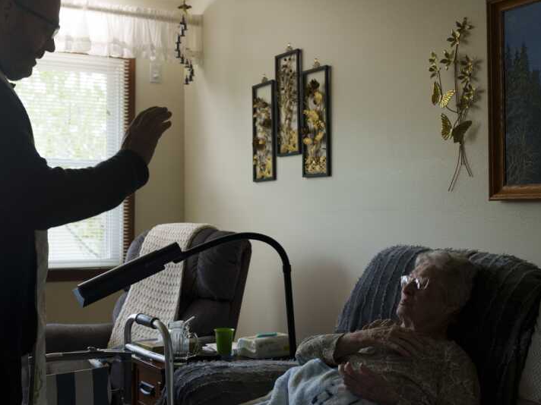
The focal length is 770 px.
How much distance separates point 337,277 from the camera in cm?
342

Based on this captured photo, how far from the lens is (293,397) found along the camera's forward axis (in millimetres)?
2242

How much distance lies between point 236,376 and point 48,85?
2635 millimetres

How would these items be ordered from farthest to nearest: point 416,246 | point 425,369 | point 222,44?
point 222,44, point 416,246, point 425,369

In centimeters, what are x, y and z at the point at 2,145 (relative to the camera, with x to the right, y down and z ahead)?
(-47, -10, 132)

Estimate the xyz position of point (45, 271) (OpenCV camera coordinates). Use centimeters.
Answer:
(-46, 14, 155)

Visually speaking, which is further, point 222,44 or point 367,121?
point 222,44

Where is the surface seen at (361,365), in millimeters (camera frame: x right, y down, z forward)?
(254, 457, 2183)

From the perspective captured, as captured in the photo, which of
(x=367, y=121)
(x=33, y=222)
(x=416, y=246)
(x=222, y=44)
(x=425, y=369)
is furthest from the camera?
(x=222, y=44)

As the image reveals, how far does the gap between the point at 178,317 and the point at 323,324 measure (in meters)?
0.66

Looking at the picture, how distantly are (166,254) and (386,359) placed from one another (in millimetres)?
693

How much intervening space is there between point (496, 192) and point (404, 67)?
2.24 ft

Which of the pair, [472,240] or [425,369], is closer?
[425,369]

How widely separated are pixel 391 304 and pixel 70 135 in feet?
8.73

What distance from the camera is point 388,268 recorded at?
8.50 feet

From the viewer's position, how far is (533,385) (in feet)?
6.81

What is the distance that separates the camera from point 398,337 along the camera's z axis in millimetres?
2240

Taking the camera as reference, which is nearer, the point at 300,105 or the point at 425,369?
the point at 425,369

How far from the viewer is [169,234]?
12.4 feet

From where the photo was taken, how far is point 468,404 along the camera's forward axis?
2052 millimetres

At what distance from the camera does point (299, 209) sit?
3714mm

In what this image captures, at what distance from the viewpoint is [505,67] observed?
2633 millimetres

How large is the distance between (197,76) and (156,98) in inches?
12.3
